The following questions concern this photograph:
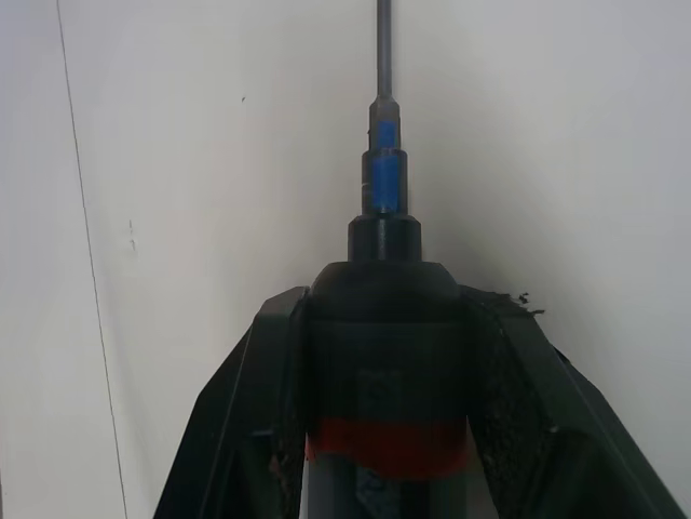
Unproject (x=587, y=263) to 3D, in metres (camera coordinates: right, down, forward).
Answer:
(0.052, 0.000, 0.091)

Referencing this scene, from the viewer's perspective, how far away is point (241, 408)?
63 millimetres

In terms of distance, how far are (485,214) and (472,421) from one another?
0.04 metres

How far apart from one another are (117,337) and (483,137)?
15.0 cm

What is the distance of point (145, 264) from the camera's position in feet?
0.52

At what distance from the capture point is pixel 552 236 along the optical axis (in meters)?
0.09

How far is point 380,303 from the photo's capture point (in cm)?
8.0

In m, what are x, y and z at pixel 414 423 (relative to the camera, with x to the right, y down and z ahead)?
(0.013, 0.028, 0.076)

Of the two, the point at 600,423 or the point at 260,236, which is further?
the point at 260,236

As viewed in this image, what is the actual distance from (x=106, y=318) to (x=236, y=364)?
12.7 centimetres

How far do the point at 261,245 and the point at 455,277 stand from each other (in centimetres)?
5.5

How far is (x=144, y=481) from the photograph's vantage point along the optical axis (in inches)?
6.21

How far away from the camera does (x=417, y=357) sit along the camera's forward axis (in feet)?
0.25

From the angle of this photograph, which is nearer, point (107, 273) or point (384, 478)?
point (384, 478)

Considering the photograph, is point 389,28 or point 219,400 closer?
point 219,400

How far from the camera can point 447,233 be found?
10.0 cm

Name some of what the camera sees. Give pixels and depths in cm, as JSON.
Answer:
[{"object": "screwdriver", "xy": [385, 357], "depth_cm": 7.7}]

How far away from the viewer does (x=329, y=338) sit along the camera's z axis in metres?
0.08
